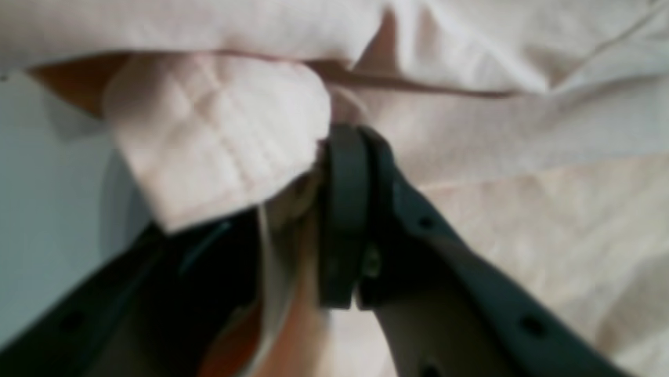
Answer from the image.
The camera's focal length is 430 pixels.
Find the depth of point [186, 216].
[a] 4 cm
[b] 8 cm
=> b
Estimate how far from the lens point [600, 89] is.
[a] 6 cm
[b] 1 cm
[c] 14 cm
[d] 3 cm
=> c
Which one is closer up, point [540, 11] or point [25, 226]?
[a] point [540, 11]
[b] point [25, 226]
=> b
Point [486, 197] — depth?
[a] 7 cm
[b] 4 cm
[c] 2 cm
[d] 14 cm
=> d
